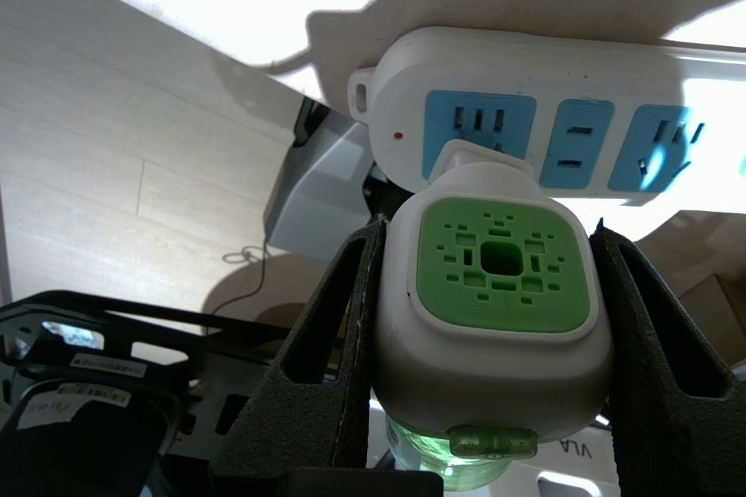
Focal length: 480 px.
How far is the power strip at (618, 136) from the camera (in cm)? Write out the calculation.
Physical span ≈ 6.1 cm
Edge pixels: (613, 205), (626, 44)
Apparent span = √((626 - 613)² + (205 - 44)²) = 162 px
Depth = focal length · physical span / apparent span = 480 · 6.1 / 162 = 18.1 cm
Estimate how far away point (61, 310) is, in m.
0.309
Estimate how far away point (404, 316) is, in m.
0.090
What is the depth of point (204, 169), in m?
1.134
